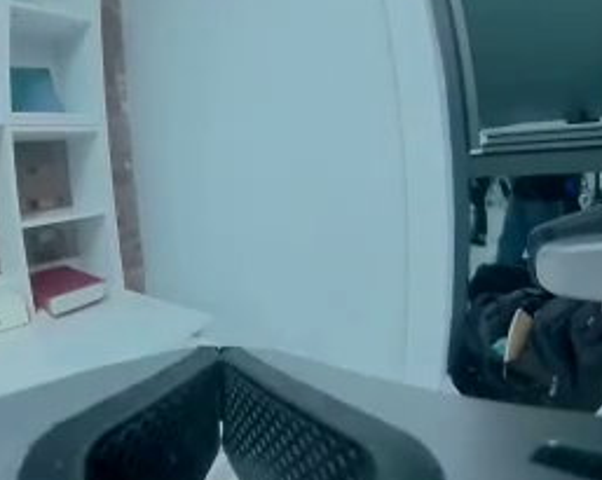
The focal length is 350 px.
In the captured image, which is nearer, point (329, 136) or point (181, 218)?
point (329, 136)

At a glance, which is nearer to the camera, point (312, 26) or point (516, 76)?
point (312, 26)

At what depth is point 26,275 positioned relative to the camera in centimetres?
71.0

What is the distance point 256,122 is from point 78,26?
623mm

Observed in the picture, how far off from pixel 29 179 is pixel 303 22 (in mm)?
994

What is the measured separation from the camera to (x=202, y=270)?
1.252m

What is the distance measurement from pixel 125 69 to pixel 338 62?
91.6 centimetres

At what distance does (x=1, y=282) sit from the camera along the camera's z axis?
2.606ft

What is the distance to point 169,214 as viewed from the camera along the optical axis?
4.159 ft

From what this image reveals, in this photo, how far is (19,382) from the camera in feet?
1.629

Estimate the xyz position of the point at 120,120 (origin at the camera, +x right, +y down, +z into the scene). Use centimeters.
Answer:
(-70.7, -46.8, 122.0)

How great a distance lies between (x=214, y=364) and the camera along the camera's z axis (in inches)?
3.96

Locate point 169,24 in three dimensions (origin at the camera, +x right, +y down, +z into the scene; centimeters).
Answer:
(-44.7, -77.4, 105.6)

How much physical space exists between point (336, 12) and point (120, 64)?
91.3cm

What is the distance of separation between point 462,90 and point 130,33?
124.8 centimetres

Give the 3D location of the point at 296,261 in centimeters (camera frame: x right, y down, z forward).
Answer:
(-1.3, 6.3, 106.2)

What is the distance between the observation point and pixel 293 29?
34.52 inches

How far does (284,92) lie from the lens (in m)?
0.941

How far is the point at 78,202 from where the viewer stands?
0.973m

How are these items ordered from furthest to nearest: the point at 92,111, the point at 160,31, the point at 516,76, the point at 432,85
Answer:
1. the point at 160,31
2. the point at 516,76
3. the point at 92,111
4. the point at 432,85

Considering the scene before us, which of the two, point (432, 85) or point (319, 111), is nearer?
point (432, 85)

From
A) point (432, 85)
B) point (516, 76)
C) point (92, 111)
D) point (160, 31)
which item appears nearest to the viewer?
point (432, 85)

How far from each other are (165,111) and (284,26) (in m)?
0.552
